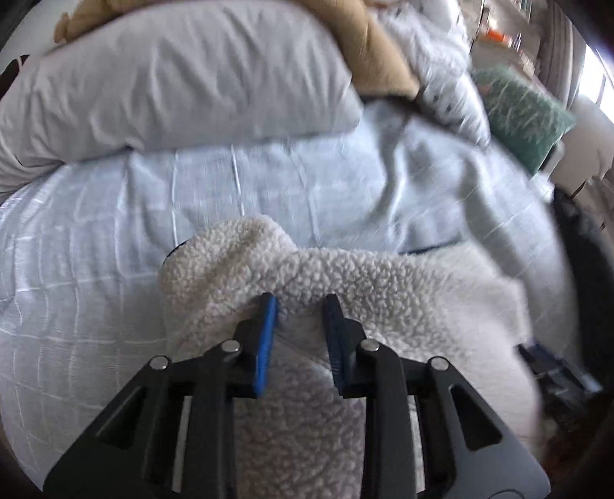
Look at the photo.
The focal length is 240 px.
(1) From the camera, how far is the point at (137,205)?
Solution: The point at (137,205) sits about 8.1 inches away.
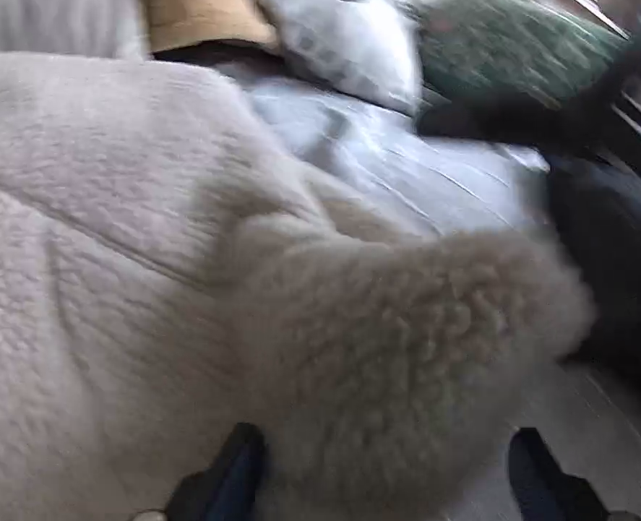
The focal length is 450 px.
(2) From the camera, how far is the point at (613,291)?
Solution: The point at (613,291) sits about 9.5 inches away.
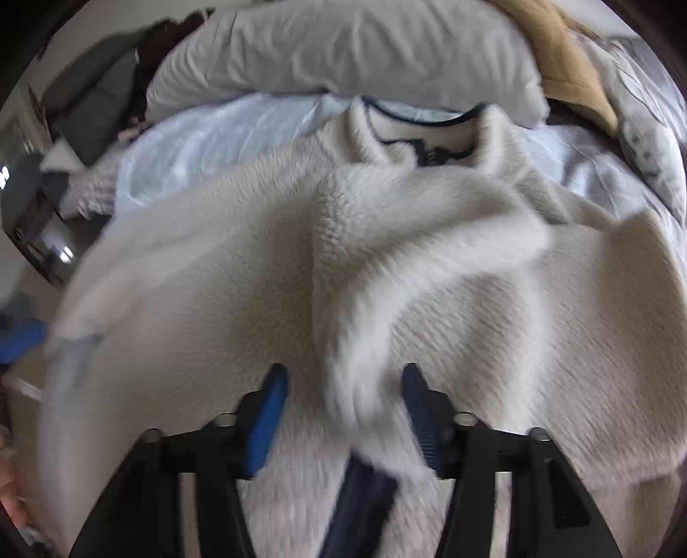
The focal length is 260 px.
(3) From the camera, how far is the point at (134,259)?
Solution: The point at (134,259) sits about 9.1 inches away.
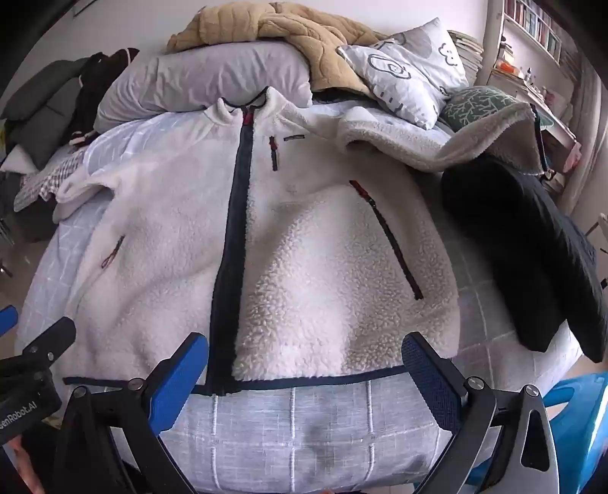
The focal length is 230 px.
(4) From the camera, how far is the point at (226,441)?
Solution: The point at (226,441) sits about 6.9 inches away.
